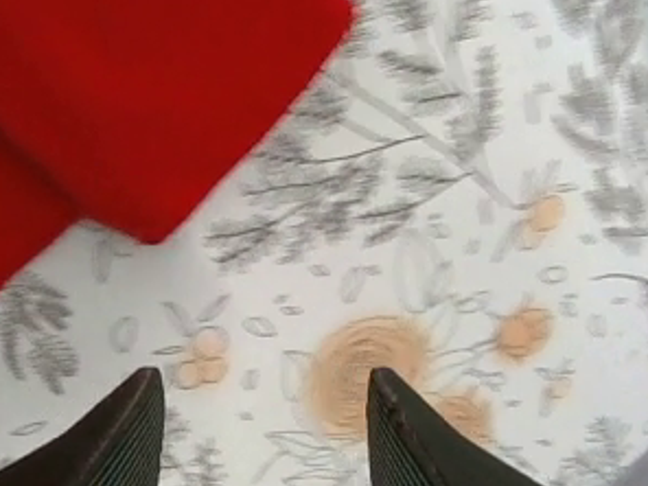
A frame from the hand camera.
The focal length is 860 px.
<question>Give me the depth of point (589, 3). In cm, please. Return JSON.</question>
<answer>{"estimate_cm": 23.8}</answer>
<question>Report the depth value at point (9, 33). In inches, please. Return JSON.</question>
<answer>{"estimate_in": 6.4}</answer>
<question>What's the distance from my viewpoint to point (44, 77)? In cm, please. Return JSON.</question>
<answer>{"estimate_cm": 16.8}</answer>
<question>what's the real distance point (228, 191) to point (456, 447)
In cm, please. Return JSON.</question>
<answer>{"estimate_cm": 11.4}</answer>
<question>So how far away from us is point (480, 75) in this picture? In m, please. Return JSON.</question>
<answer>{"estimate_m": 0.229}</answer>
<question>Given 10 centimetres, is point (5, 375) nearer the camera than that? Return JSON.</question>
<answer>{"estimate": false}</answer>
